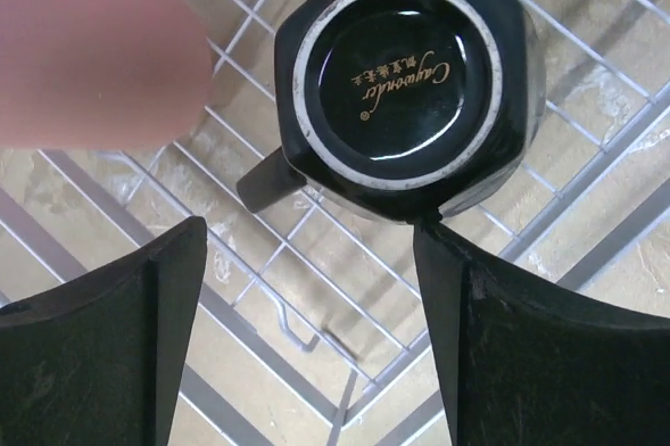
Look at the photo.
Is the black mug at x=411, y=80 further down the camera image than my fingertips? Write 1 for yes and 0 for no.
0.
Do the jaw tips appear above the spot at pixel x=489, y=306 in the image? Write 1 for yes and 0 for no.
1.
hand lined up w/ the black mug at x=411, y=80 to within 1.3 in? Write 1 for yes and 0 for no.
0
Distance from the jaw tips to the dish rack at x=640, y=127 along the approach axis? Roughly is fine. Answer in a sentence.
In the pointing direction, the distance still to close between the jaws and the dish rack at x=640, y=127 is 5 cm.
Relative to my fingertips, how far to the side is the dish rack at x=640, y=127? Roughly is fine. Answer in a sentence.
Laterally, the dish rack at x=640, y=127 lies away from the gripper tips by 13 cm right.
